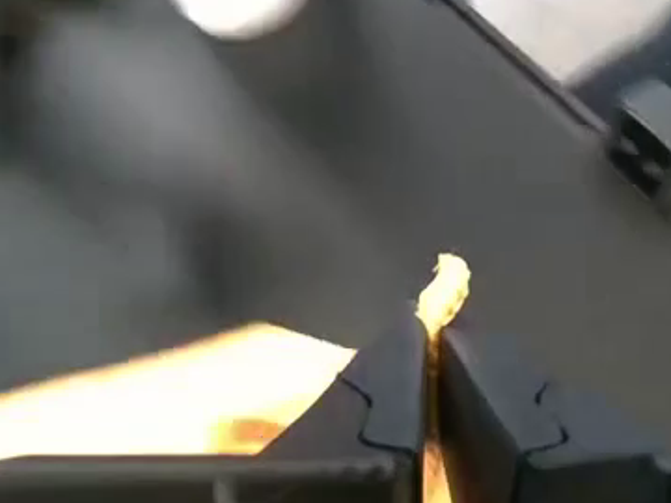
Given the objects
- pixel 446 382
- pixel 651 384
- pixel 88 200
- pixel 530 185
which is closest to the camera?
pixel 446 382

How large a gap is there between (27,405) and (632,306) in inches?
12.07

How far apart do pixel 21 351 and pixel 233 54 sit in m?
0.228

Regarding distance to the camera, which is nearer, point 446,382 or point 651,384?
point 446,382

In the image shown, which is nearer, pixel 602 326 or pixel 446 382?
pixel 446 382

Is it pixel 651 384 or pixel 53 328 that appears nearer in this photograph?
pixel 651 384

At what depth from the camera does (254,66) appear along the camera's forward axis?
0.407 meters

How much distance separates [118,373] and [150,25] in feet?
0.866

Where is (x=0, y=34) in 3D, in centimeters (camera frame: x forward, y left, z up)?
(24.7, 13.5, 8.8)

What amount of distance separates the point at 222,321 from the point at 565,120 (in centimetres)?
22.1

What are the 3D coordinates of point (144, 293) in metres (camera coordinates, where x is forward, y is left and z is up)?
(0.345, 0.106, -0.023)

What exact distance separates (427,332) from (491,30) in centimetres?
33.3

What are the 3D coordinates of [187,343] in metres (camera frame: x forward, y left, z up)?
(0.325, 0.077, -0.048)

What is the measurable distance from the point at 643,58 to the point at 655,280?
0.404 meters

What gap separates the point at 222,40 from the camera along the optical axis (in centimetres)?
42.5

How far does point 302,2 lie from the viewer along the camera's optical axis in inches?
16.71

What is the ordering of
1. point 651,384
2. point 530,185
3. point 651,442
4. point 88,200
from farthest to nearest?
1. point 88,200
2. point 530,185
3. point 651,384
4. point 651,442

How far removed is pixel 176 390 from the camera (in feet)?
1.003

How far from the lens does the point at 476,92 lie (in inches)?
14.03

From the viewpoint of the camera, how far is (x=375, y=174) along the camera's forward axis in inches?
13.63

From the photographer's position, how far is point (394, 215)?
33.1 cm

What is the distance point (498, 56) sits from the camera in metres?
0.364

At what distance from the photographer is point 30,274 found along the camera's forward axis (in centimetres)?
36.8
